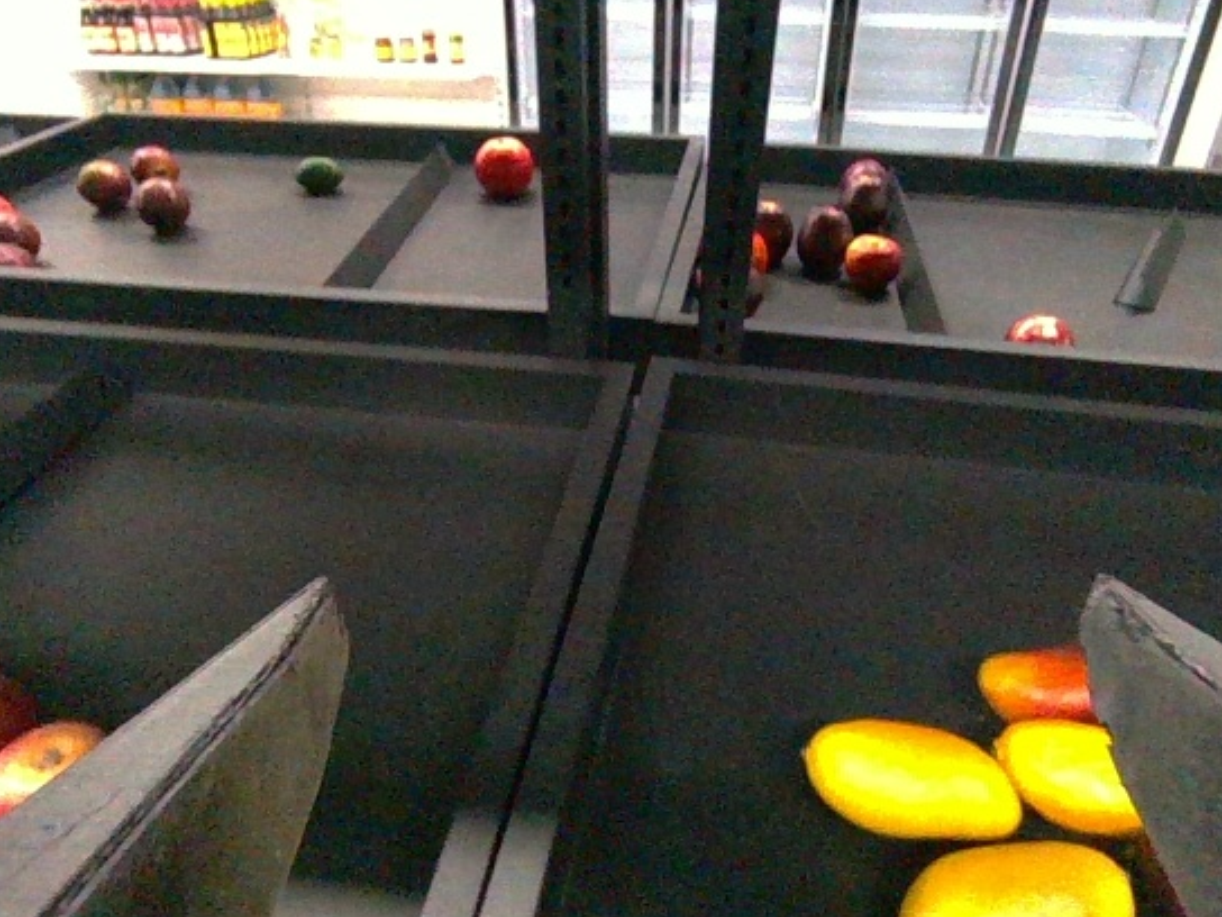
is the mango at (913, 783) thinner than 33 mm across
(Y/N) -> N.
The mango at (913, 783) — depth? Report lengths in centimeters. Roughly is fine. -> Roughly 50 cm.
